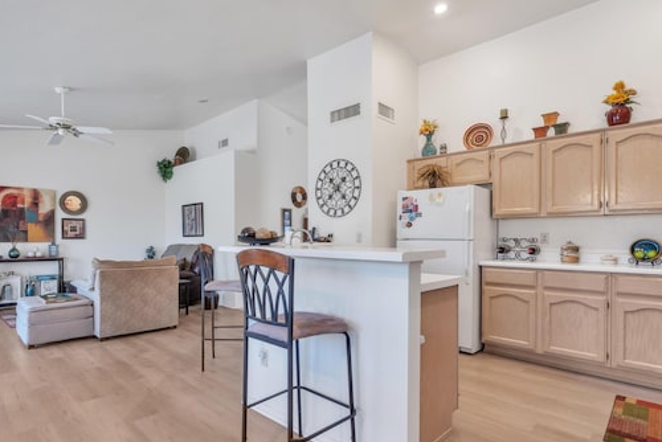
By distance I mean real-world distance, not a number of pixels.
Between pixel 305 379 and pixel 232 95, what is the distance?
475 cm

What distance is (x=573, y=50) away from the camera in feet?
13.0

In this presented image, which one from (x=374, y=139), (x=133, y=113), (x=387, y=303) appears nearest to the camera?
(x=387, y=303)

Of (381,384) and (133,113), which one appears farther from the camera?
(133,113)

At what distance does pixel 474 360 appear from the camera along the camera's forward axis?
371 cm

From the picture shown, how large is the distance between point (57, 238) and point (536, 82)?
7557 mm

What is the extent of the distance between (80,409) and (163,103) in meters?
4.58

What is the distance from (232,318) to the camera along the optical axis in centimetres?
528

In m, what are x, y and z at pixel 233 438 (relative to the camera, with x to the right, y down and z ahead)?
(-0.58, 1.29, 2.20)

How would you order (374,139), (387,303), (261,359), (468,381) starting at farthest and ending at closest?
(374,139) > (468,381) > (261,359) > (387,303)

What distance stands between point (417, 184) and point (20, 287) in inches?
257

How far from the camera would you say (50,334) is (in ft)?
12.9

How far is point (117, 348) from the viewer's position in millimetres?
3876

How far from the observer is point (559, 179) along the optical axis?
3.71m

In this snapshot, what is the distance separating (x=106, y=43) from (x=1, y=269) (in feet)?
15.3

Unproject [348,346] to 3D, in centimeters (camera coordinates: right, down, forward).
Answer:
(9, 65, 197)

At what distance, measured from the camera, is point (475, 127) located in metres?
4.46

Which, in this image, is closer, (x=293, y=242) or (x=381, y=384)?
(x=381, y=384)

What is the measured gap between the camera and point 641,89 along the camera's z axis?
11.9ft

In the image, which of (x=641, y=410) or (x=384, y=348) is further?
(x=641, y=410)

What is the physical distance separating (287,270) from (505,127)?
354 centimetres

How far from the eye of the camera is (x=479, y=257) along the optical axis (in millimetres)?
3920

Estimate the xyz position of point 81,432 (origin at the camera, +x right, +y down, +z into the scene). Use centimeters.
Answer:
(-153, 129, 221)
